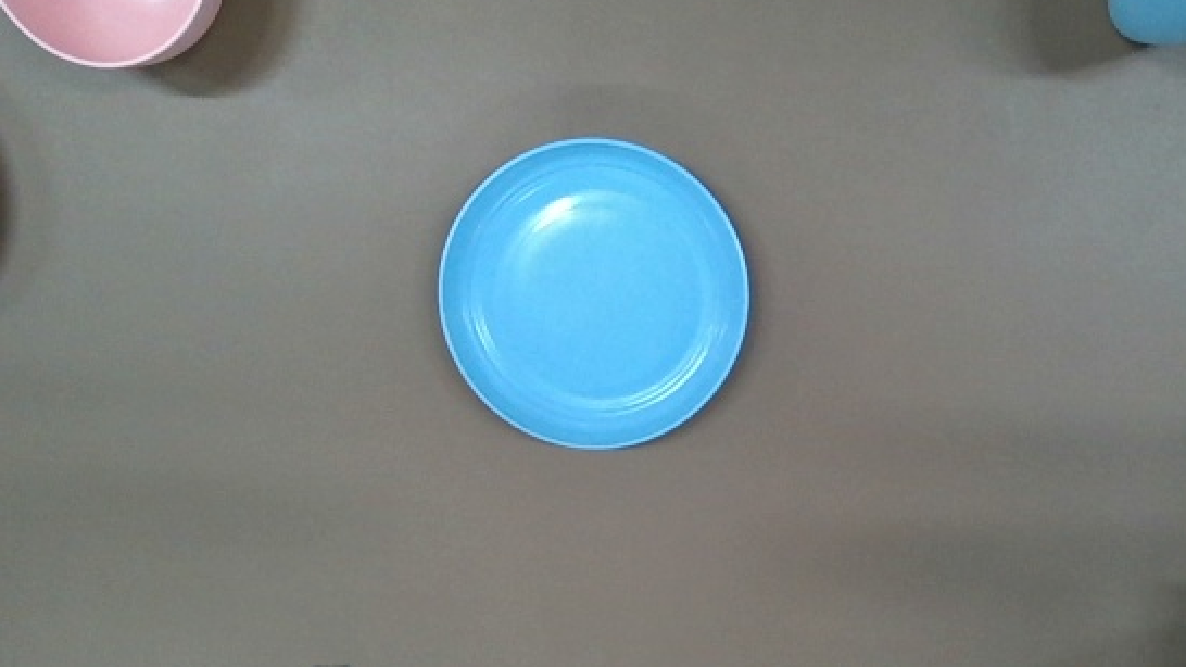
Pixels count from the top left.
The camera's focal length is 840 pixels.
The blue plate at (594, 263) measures 20 cm across.
